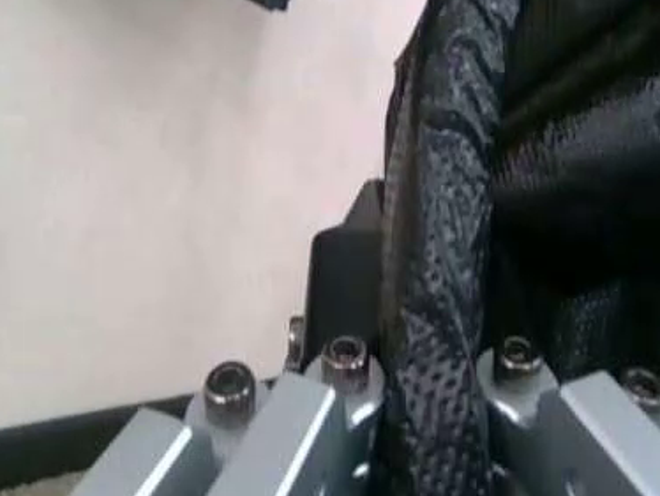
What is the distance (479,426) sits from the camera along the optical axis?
3.53 inches

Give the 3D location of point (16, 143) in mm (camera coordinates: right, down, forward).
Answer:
(-225, -56, 414)

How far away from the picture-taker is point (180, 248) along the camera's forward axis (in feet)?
1.74

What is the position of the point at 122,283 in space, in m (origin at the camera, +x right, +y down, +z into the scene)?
(-0.183, 0.023, 0.514)

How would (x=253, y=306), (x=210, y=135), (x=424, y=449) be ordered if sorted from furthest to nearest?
(x=253, y=306) → (x=210, y=135) → (x=424, y=449)

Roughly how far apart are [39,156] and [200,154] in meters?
0.13

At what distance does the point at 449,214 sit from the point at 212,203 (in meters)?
0.45

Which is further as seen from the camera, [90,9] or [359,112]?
[359,112]

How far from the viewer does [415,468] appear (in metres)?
0.09

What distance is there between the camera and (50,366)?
1.681ft

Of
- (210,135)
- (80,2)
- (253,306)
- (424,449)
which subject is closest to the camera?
(424,449)

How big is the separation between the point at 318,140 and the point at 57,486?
0.35 m

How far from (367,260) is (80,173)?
39.2 cm

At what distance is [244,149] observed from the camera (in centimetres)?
51.9

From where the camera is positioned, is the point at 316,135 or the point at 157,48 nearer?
the point at 157,48

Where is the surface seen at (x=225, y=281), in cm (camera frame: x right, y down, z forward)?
(-10.4, 2.5, 57.6)

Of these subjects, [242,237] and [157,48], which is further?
[242,237]

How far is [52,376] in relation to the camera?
0.52 metres

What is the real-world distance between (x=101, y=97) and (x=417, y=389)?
0.40 m

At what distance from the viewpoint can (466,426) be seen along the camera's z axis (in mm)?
89

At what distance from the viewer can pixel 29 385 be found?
0.51 metres

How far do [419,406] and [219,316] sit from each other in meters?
0.52

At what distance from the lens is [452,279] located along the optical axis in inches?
3.79
